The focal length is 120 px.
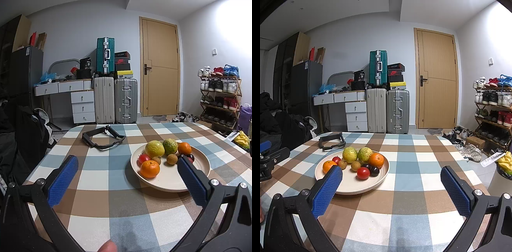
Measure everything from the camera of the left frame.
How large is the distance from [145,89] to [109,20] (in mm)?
1658

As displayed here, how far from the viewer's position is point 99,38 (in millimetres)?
1418

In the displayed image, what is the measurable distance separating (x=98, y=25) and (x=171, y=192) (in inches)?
102.52

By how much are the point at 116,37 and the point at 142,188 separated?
7.951 ft

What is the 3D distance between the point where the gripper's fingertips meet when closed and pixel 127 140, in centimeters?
29.4

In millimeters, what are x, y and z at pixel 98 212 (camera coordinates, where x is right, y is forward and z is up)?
(-46, 158, -145)

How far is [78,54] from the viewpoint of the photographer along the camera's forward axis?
1.778 meters

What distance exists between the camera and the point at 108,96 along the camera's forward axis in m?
1.690

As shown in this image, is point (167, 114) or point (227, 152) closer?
point (227, 152)

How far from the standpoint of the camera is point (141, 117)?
2.384 meters

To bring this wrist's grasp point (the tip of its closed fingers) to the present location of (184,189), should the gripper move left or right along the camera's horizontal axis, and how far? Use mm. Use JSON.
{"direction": "right", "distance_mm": 100}

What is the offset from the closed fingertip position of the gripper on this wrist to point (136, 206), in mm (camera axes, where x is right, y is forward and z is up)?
(16, 40, -110)

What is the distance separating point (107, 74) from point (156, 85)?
3.636 feet

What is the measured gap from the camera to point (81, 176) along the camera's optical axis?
24.4 centimetres

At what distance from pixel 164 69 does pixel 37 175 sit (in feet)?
8.584

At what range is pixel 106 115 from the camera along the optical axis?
178.1 centimetres

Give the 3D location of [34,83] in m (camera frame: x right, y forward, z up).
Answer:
(-1.513, 1.442, 0.678)

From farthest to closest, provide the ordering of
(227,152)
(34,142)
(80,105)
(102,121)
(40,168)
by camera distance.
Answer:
(102,121), (80,105), (34,142), (227,152), (40,168)

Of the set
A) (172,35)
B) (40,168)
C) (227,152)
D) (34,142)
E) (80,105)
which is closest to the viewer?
(40,168)

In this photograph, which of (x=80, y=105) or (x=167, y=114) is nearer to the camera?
(x=80, y=105)

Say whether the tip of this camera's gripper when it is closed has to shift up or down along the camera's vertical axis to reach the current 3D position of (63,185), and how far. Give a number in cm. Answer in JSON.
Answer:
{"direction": "down", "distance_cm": 1.8}

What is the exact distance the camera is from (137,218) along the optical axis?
148 millimetres

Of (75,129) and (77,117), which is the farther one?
(77,117)

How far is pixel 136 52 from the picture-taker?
200.0 centimetres

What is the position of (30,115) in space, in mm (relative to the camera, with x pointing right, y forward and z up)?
(-616, 588, 59)

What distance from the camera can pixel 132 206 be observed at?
0.172m

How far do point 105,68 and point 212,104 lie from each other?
166.5cm
